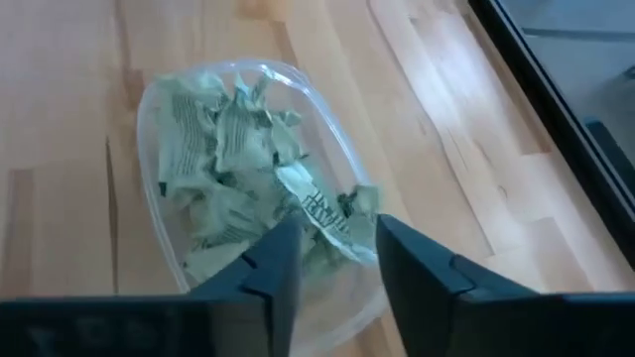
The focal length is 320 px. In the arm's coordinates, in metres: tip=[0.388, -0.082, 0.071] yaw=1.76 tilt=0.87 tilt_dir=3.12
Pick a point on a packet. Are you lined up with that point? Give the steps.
Packet: at (327, 210)
Going straight down, the gripper lands at: (317, 261)
Offset right in the picture ≈ 0.003 m
Offset up in the picture ≈ 0.021 m
Picture right, in the arm's axes = (cos(yaw), sin(yaw)) = (cos(1.76), sin(1.76)) = (-0.188, 0.982)
Picture up, in the arm's axes = (-sin(yaw), cos(yaw)) = (-0.982, -0.188)
Move = offset right · picture right + offset up · picture up = 0.003 · (-0.188, 0.982) + 0.021 · (-0.982, -0.188) = (-0.021, -0.001) m
Target = tip + move = (0.388, -0.082) + (-0.021, -0.001) = (0.367, -0.083) m
Distance to move = √((-0.021)² + (-0.001)²) = 0.021 m
Lined up (within 0.02 m)? 0.021 ≥ 0.02, so no
